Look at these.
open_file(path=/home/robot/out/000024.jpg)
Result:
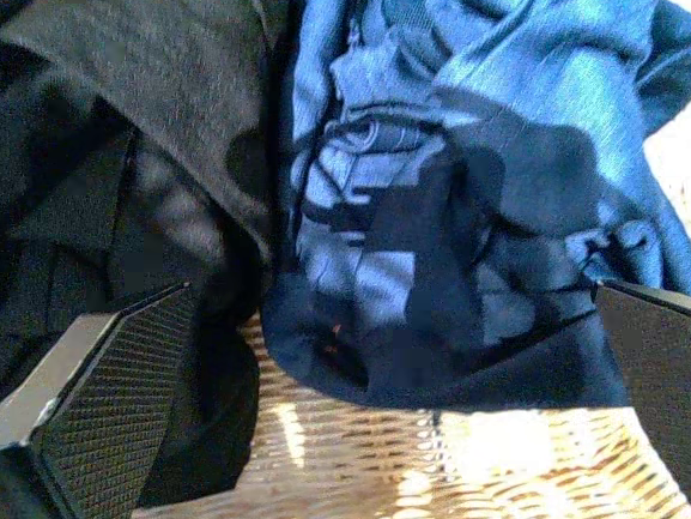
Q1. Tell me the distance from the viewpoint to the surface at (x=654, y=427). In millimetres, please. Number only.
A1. 88

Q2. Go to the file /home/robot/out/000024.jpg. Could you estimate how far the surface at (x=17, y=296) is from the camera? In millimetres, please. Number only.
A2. 169

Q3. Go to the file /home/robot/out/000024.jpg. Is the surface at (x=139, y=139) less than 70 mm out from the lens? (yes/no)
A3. no

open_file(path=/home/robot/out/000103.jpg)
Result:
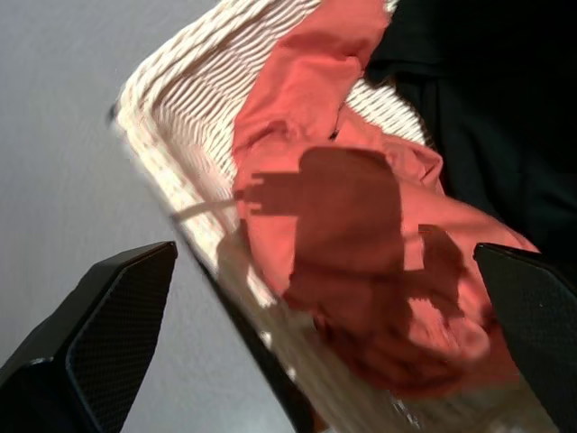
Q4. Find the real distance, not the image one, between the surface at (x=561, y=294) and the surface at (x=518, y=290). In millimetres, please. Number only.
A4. 13

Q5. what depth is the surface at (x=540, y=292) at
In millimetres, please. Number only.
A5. 76

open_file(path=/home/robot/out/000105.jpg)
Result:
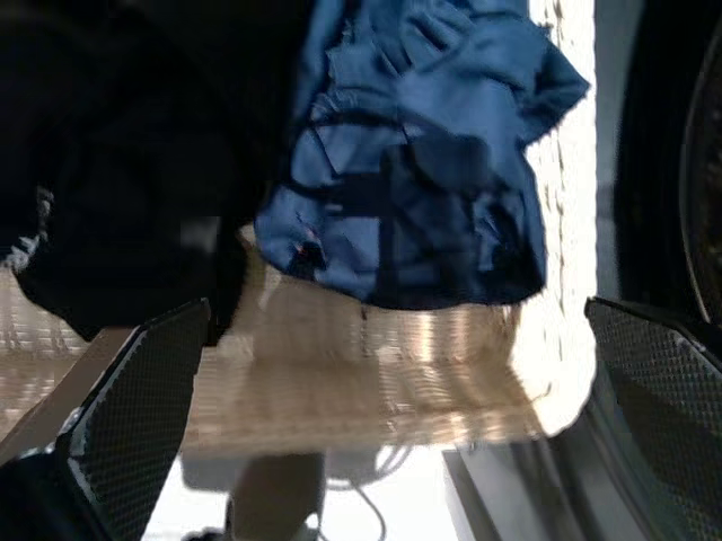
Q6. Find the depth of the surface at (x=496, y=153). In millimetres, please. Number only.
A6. 203

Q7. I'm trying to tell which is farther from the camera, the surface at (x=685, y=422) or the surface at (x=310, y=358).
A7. surface at (x=310, y=358)

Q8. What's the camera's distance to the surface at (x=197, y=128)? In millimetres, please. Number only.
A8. 220

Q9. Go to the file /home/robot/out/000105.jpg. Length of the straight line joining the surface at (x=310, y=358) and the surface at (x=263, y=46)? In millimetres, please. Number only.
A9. 171

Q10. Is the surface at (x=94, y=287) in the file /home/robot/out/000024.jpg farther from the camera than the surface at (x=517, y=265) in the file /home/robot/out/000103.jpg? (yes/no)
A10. yes

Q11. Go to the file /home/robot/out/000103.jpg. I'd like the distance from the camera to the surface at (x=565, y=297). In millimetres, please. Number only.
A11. 69

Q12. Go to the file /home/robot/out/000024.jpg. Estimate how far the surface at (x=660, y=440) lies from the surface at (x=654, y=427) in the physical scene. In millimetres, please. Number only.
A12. 3

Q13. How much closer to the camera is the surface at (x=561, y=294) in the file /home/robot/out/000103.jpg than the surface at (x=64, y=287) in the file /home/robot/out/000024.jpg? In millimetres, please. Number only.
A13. 98

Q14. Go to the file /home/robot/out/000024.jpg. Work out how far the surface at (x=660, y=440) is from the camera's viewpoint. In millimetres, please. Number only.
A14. 86

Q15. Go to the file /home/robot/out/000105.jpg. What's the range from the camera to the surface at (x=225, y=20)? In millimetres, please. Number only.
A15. 201

